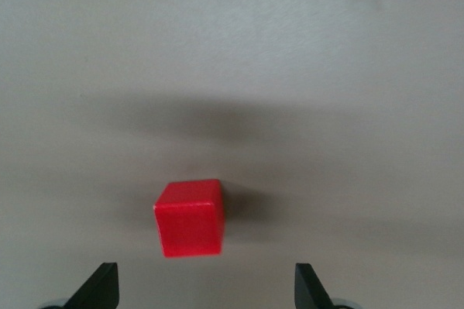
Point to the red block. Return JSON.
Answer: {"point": [189, 218]}
